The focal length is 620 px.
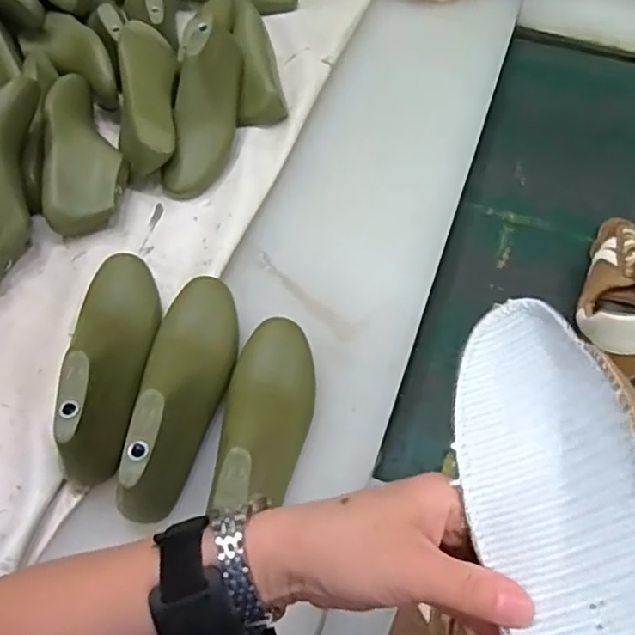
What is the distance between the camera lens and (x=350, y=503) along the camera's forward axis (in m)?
0.290

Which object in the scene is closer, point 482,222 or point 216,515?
point 216,515

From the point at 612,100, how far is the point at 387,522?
2.916ft

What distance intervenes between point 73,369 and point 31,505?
0.419ft

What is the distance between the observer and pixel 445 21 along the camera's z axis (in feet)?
3.262

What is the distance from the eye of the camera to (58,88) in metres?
0.774

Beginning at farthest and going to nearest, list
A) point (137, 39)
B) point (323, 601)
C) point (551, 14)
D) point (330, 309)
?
point (551, 14), point (137, 39), point (330, 309), point (323, 601)

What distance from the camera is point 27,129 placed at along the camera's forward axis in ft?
2.312

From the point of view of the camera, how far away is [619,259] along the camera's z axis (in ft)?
2.347

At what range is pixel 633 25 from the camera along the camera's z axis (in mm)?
1006

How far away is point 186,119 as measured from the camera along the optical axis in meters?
0.758

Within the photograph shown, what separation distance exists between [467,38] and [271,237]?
524 mm

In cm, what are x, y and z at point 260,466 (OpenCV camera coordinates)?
(-4.6, 12.0, 50.8)

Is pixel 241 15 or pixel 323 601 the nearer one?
pixel 323 601

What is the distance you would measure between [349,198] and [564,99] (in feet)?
1.357

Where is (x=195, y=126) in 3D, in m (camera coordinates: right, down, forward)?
(-0.155, -0.242, 0.762)

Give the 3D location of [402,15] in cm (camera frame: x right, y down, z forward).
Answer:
(14.1, -50.2, 99.2)

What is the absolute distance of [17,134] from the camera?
690 millimetres

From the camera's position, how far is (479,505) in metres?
0.282

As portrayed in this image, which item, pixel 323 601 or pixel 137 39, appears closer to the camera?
pixel 323 601

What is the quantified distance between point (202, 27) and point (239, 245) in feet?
0.953

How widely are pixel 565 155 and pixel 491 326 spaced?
0.657 metres

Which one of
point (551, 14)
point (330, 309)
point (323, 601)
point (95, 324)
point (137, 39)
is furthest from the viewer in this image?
point (551, 14)
